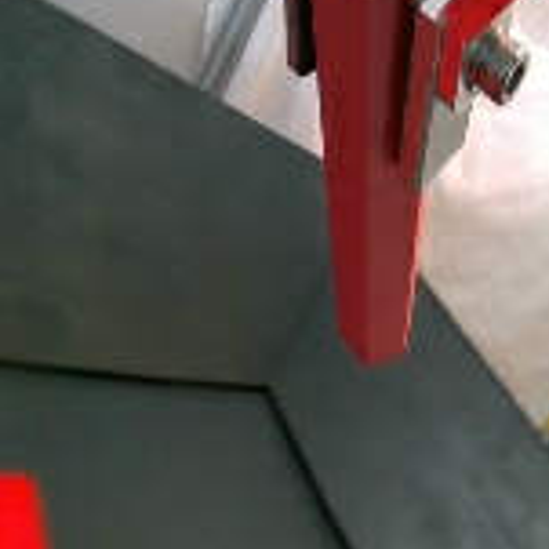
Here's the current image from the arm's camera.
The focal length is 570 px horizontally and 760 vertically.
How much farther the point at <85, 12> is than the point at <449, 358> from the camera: 36.5 cm.
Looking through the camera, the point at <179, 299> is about 52.8 cm away.
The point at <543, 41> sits 69.2 cm from the camera.
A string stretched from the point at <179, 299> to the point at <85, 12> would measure 59.8 cm.
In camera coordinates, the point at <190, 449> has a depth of 49.2 cm.
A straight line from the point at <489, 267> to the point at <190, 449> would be 39.7 cm long.
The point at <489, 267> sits 67.8 cm from the camera.
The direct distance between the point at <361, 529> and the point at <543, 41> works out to 51.0 cm.
